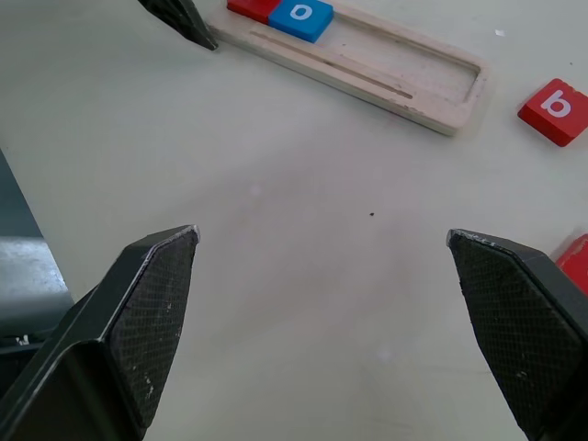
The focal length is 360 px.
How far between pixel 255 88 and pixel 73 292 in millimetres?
149

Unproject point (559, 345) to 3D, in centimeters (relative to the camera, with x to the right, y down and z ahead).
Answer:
(4.5, 2.1, 6.0)

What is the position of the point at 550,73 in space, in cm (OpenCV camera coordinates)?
(15.4, -8.7, 21.1)

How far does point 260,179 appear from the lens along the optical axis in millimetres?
189

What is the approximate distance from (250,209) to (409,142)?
94mm

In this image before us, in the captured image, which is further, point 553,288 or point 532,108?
point 532,108

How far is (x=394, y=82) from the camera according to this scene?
21.4 centimetres

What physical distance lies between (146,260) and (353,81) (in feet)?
0.603

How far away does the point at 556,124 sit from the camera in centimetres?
18.8

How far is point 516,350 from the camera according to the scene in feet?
0.233

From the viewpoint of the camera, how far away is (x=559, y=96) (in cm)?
19.4

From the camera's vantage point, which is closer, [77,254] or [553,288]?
[553,288]

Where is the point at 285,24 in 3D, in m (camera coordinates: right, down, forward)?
(-0.002, -0.123, 0.226)

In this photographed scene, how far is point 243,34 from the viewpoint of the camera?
23.3cm

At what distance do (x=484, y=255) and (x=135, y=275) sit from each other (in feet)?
0.247

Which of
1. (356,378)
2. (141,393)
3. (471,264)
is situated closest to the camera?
(141,393)

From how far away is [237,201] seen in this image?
18.4 cm

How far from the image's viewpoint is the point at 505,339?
0.244 ft

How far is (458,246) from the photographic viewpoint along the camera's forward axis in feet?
0.316

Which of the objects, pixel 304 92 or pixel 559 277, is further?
pixel 304 92

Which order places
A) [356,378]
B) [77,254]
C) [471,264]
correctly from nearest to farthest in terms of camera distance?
[471,264]
[356,378]
[77,254]

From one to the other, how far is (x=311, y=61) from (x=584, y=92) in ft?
0.520

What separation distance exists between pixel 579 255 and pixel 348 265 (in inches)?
3.94
